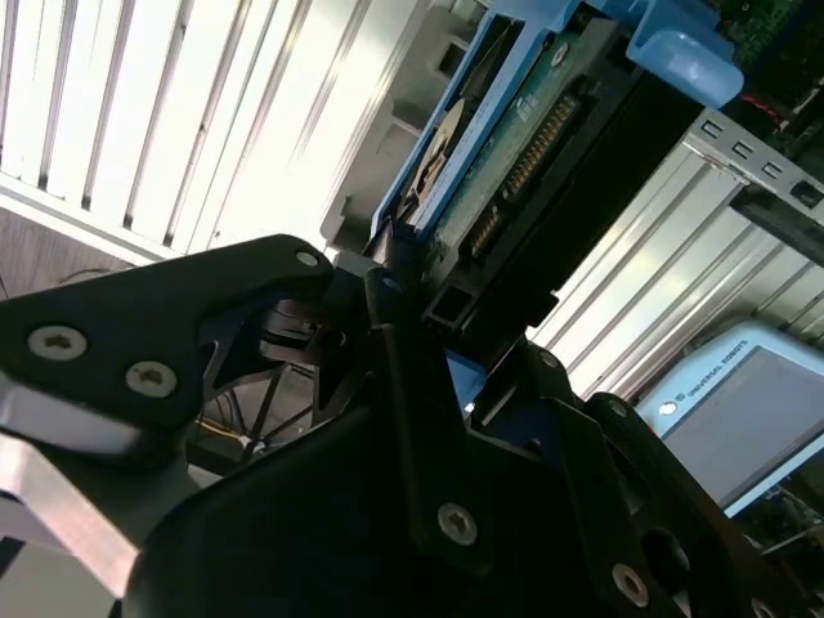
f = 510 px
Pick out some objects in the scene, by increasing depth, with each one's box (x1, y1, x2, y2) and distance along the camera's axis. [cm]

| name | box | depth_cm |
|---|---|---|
| green circuit board | [426, 33, 595, 267] | 10.2 |
| perforated metal bracket | [684, 109, 824, 223] | 26.3 |

